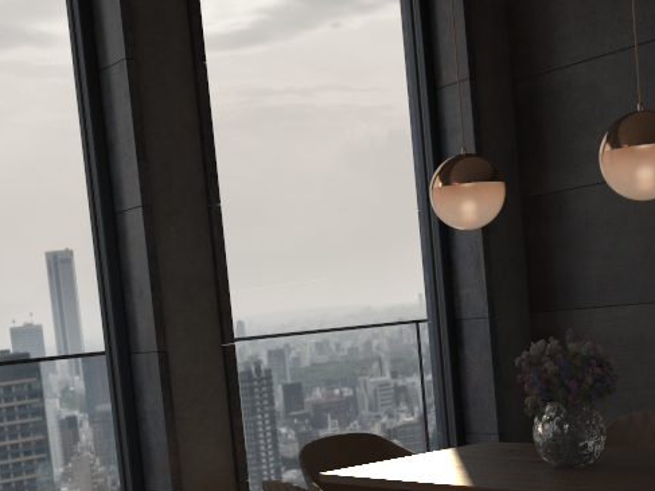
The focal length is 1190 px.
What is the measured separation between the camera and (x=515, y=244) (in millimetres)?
6286

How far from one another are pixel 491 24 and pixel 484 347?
1651mm

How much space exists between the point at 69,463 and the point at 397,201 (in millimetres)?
2215

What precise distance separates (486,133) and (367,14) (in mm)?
841

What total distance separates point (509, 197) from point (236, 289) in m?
1.62

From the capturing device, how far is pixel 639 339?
18.8 ft

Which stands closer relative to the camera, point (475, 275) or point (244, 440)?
point (244, 440)

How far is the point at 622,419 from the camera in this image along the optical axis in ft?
14.2

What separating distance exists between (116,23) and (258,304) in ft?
4.61

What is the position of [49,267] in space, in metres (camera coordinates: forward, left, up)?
(5.02, 1.16, -0.09)

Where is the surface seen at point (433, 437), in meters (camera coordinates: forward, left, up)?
(6.17, -0.56, -1.01)

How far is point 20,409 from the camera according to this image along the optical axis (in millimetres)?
4871

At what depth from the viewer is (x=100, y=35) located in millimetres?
5183

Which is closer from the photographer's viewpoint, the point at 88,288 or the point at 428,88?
the point at 88,288

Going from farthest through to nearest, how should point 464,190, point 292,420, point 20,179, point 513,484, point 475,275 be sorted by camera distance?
point 475,275, point 292,420, point 20,179, point 464,190, point 513,484

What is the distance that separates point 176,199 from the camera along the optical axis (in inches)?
201

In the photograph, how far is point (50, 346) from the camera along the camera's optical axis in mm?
4982

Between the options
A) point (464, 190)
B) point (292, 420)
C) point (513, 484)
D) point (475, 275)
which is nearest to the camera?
point (513, 484)

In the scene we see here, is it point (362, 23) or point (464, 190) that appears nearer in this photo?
point (464, 190)

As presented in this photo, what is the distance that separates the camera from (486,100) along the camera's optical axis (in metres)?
6.25

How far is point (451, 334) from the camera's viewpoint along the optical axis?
6.26 m

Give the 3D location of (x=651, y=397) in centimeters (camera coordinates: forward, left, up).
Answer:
(567, -156, -73)

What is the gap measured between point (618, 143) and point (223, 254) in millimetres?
2332
